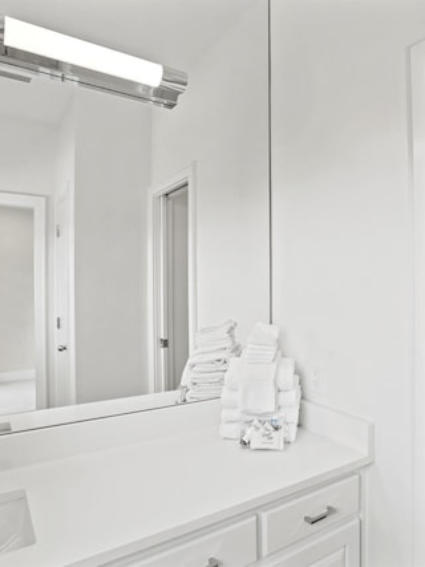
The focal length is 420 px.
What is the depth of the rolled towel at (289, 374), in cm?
154.6
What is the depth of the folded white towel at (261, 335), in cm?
165.0
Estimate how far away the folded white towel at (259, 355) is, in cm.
157.8
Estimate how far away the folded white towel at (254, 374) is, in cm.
153.2
